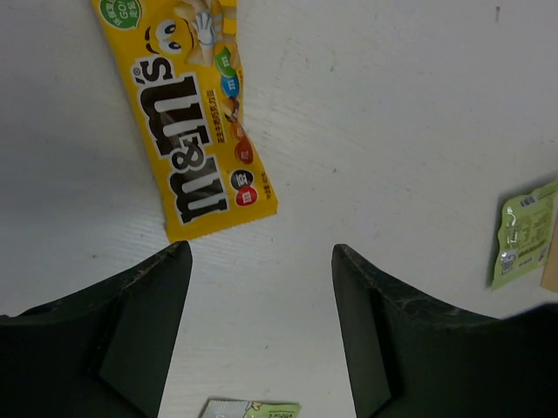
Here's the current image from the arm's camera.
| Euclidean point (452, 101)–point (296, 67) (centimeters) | 13.2 |
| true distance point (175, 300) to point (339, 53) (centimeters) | 16.6 |
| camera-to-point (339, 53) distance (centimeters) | 20.2 |
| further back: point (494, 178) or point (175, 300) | point (494, 178) |
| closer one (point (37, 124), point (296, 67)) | point (37, 124) |
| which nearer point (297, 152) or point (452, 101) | point (297, 152) |
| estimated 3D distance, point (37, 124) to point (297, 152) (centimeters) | 13.5 |
